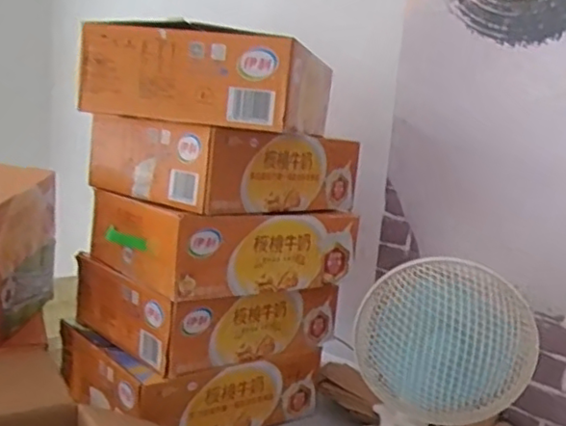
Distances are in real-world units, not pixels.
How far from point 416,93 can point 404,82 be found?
0.031 m

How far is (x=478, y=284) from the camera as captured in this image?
773 millimetres

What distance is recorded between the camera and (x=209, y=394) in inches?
34.73

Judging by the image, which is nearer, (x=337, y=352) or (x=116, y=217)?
(x=116, y=217)

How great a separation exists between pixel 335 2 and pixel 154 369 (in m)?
0.760

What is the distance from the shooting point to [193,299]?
0.822 meters

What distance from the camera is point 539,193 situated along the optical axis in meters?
0.920

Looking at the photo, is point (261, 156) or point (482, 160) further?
point (482, 160)

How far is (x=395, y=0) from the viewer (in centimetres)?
125.5

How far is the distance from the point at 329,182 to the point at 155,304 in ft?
1.024

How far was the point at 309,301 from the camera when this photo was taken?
97.2 centimetres

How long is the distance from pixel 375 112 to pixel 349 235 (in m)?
0.515

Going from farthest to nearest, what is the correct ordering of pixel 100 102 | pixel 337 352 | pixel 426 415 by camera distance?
1. pixel 337 352
2. pixel 426 415
3. pixel 100 102

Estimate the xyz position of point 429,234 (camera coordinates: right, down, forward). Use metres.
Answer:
(0.239, 0.035, 1.047)

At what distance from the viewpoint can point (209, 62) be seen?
0.765 m

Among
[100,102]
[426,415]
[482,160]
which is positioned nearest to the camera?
[100,102]

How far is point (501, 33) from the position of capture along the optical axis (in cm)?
91.5

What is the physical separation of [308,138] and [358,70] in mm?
487

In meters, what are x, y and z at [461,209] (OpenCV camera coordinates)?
(0.278, -0.005, 1.002)

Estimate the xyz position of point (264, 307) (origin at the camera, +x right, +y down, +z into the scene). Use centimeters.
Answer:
(-2.7, 13.4, 91.5)

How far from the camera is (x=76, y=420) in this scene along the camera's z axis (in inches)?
28.59

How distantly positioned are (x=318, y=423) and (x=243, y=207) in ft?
1.306

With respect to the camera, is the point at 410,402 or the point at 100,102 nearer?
the point at 100,102
